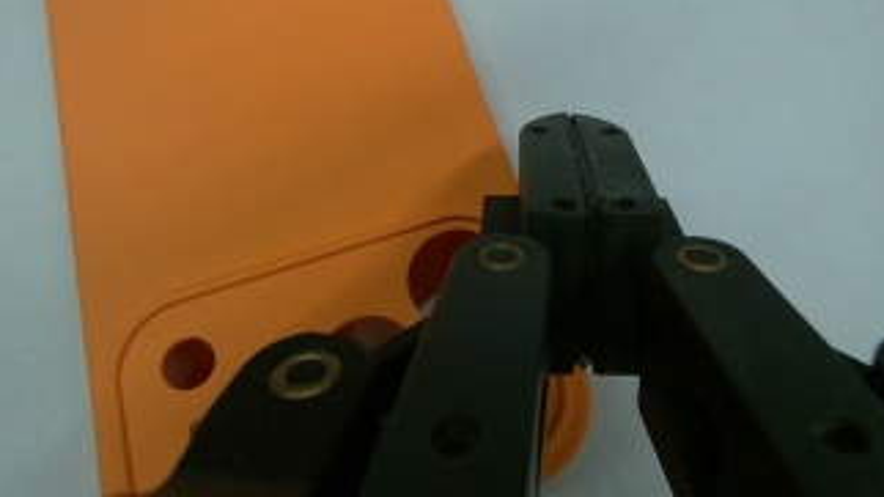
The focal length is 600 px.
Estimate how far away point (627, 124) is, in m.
0.133
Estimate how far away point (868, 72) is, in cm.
14.7
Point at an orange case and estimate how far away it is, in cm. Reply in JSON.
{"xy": [281, 135], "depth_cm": 10.2}
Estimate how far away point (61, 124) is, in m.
0.109
